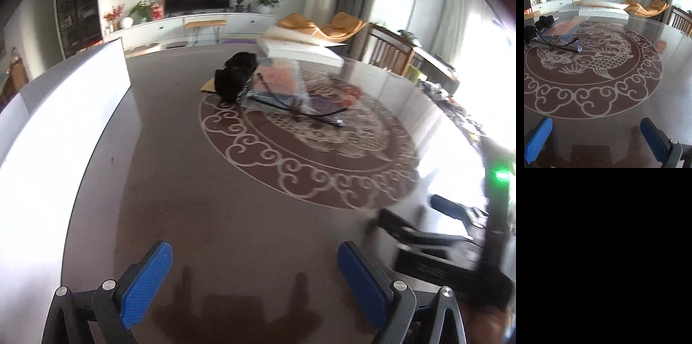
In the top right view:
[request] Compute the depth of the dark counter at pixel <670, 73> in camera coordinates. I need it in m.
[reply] 0.247 m
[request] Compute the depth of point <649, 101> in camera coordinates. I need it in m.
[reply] 0.184 m
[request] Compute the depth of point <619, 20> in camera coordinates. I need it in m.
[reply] 0.442 m
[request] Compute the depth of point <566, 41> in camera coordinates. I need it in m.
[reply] 0.250 m
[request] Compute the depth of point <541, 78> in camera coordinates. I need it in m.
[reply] 0.181 m
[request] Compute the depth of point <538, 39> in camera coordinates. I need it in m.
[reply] 0.244 m
